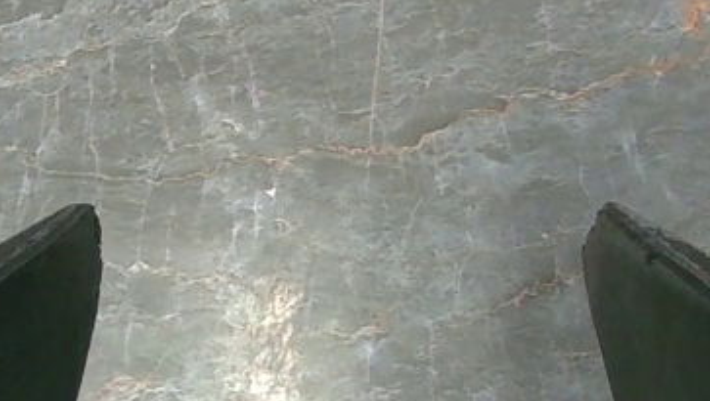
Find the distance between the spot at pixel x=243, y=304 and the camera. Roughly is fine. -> ~28 cm.
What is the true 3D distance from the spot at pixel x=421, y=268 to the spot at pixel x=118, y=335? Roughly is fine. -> ~11 cm.
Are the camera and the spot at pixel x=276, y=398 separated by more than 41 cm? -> No.
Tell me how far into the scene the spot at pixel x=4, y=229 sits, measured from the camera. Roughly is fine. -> ~32 cm.
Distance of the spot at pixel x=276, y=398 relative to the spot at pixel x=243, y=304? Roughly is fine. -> ~3 cm.
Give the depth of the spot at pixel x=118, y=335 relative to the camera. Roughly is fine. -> ~29 cm.
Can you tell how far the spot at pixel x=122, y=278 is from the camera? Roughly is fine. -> ~30 cm.
